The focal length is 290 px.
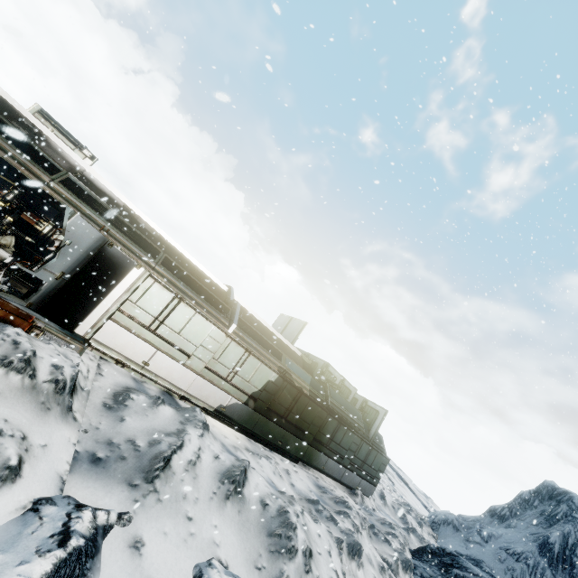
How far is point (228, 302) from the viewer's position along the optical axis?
13281mm

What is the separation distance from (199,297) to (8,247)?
940 centimetres

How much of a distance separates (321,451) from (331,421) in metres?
1.56

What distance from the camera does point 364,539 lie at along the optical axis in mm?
11133

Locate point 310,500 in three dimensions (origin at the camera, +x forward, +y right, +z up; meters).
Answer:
(10.47, 0.77, -7.67)

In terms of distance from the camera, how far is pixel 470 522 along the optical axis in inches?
1029

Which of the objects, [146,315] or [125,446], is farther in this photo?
[146,315]

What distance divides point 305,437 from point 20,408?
11751 mm

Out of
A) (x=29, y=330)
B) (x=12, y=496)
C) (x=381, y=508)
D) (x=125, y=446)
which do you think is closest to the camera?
(x=12, y=496)

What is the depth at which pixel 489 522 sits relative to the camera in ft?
90.5

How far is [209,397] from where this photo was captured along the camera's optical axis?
11.1 m

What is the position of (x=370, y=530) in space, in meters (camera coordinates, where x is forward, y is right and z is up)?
(12.84, 3.63, -10.74)

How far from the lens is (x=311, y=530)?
8070mm

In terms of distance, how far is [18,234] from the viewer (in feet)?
45.4

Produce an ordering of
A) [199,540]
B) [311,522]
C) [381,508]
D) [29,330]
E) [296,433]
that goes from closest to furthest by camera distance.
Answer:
1. [199,540]
2. [29,330]
3. [311,522]
4. [296,433]
5. [381,508]

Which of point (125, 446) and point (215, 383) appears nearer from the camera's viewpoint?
point (125, 446)

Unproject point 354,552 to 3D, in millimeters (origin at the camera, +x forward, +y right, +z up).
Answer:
(9312, 2110, -8483)

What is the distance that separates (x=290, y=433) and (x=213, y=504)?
738 cm

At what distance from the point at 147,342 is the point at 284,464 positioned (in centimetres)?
796

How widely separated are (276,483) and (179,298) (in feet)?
23.5

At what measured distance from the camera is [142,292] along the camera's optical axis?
9.36m

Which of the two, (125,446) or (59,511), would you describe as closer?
(59,511)

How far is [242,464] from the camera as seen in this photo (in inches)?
321
